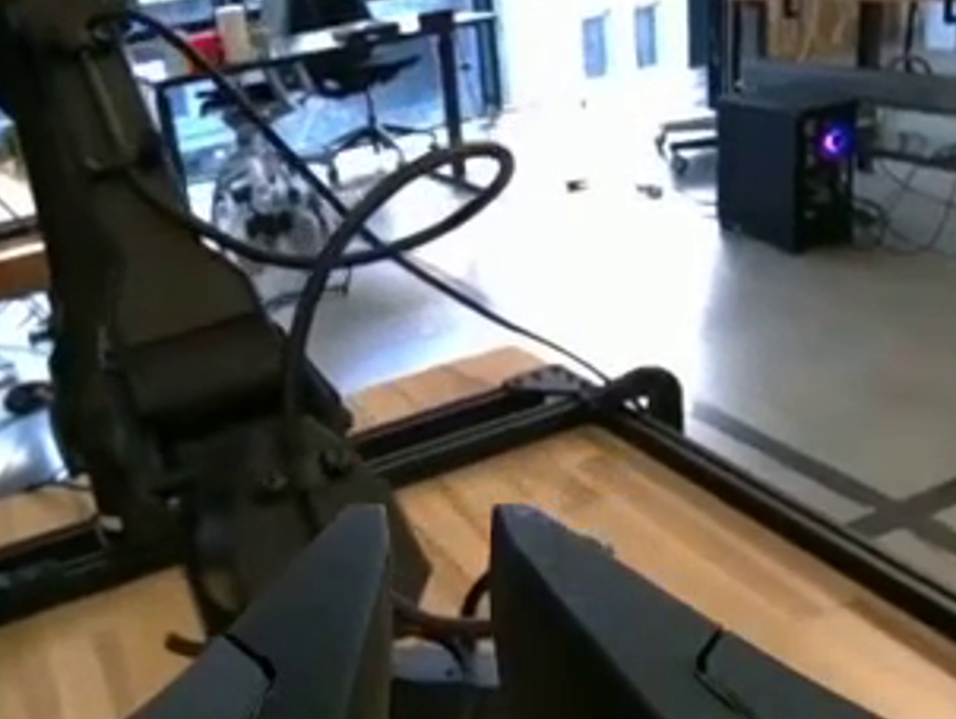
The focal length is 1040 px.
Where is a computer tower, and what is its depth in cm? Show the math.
Pixel: (805, 163)
Edge pixels: (782, 248), (788, 102)
Apparent size = sqrt((788 - 782)^2 + (248 - 102)^2) = 146 px
Real size ≈ 48.1 cm
Depth = focal length * real size / apparent size = 1040 * 48.1 / 146 = 342.6 cm
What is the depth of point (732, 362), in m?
2.796
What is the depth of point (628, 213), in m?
4.145
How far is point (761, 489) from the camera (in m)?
0.692
